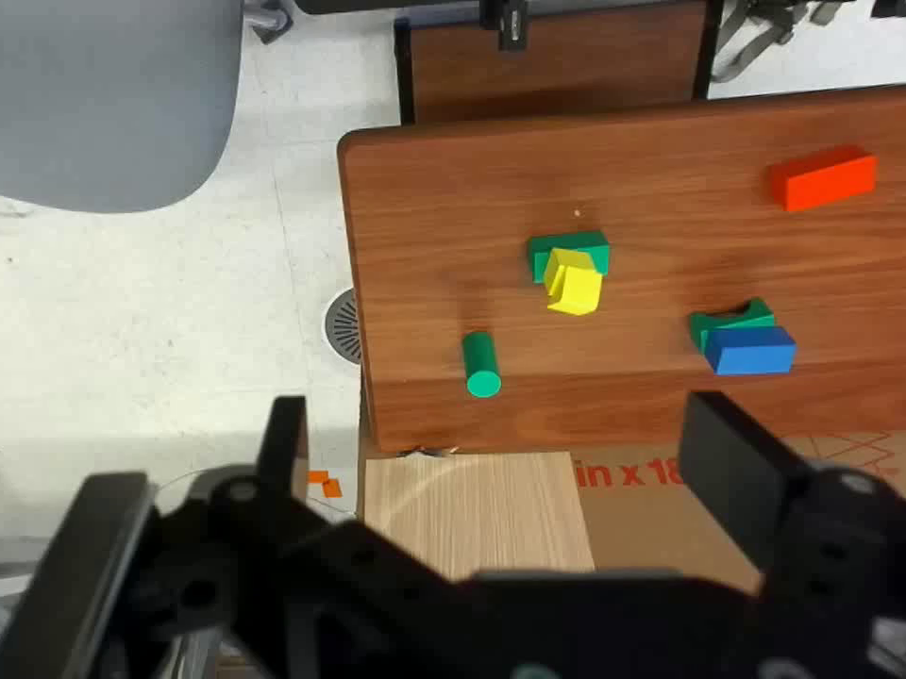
With the camera turning rightward, would whatever is at the centre of the current view leave the shot earlier or later than the blue block located at (x=747, y=350)? earlier
If someone blew on the orange block located at (x=823, y=177) from the side facing away from the middle of the photo, which way would it drift in the image, right or left? left
